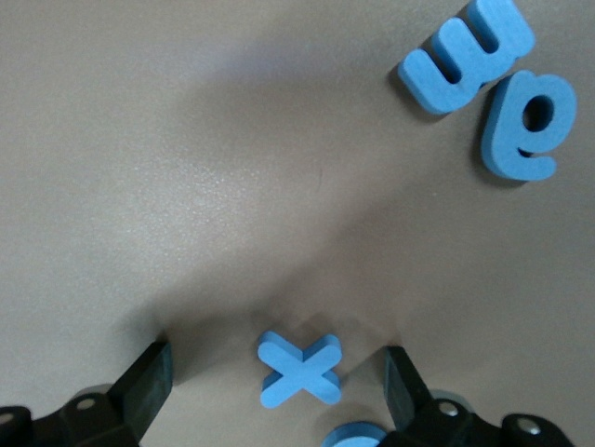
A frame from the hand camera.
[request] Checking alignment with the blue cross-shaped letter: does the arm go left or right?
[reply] right
